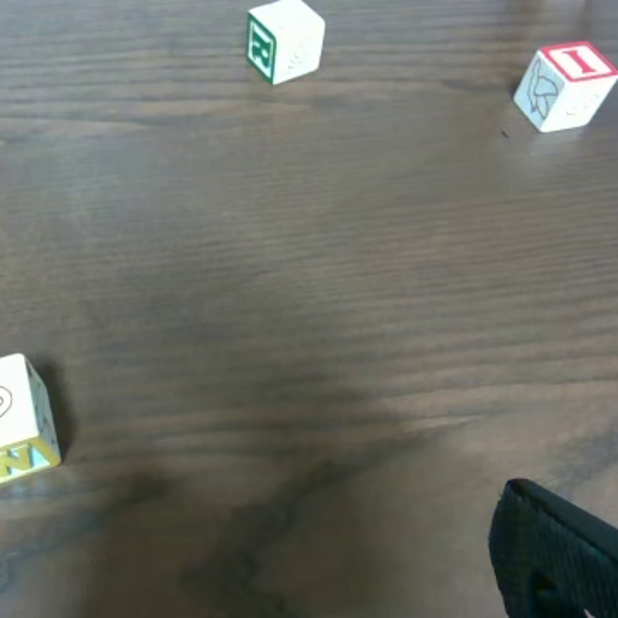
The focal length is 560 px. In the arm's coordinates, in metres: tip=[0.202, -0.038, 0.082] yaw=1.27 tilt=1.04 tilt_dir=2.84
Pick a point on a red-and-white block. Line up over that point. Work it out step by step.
Red-and-white block: pixel (569, 78)
Spot straight below the gripper: (223, 584)
Gap right in the picture ≈ 0.161 m
Gap up in the picture ≈ 0.219 m
Picture right, in the arm's axes = (cos(yaw), sin(yaw)) = (cos(1.27), sin(1.27)) = (0.296, 0.955)
Picture up, in the arm's axes = (-sin(yaw), cos(yaw)) = (-0.955, 0.296)
Move = gap right · picture right + gap up · picture up = 0.161 · (0.296, 0.955) + 0.219 · (-0.955, 0.296) = (-0.161, 0.219) m
Goal = tip + move = (0.202, -0.038) + (-0.161, 0.219) = (0.041, 0.181) m
Distance to move = √((-0.161)² + 0.219²) = 0.272 m
Lined up already (within 0.02 m)? 0.272 ≥ 0.02, so no
